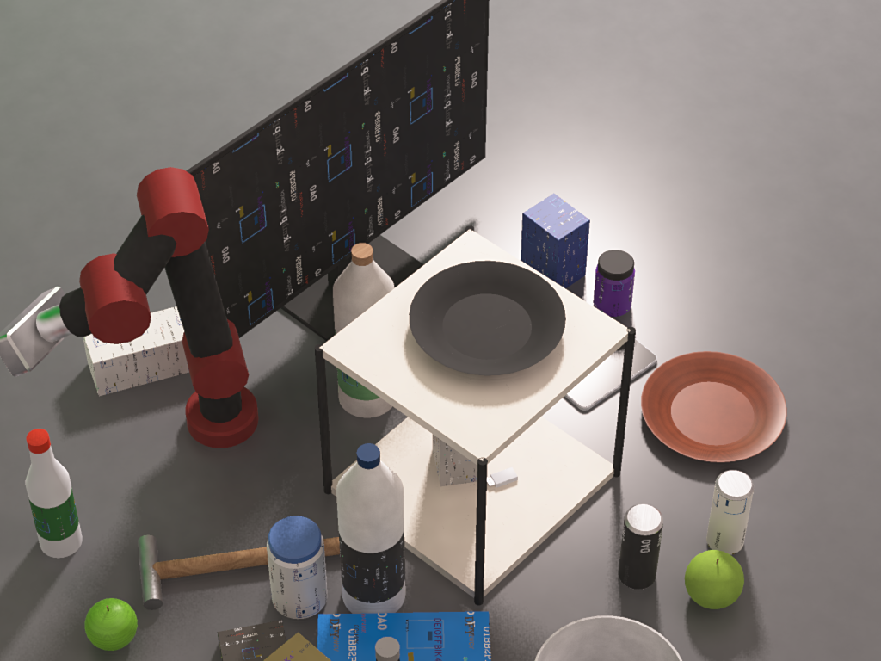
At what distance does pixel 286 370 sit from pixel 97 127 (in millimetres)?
655

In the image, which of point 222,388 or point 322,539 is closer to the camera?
point 322,539

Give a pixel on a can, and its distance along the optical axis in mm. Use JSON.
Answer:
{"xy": [640, 546], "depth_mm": 2749}

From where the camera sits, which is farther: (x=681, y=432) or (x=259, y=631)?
(x=681, y=432)

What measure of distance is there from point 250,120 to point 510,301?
0.894 metres

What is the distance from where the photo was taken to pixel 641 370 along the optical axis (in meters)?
3.092

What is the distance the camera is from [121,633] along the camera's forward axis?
271.9 centimetres

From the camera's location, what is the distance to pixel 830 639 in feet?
9.095

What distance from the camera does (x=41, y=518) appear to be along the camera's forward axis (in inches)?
110.15

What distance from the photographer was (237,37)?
3.639 meters

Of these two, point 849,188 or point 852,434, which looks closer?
point 852,434

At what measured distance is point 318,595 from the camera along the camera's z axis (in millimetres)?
2767

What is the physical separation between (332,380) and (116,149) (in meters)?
0.647

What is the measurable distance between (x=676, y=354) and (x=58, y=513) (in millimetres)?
975

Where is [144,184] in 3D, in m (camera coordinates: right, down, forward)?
(-0.392, -0.194, 2.693)

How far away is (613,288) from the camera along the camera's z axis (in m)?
3.123

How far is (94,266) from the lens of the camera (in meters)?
2.662

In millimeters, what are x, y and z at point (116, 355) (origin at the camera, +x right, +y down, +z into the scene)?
(-482, 37, 3021)
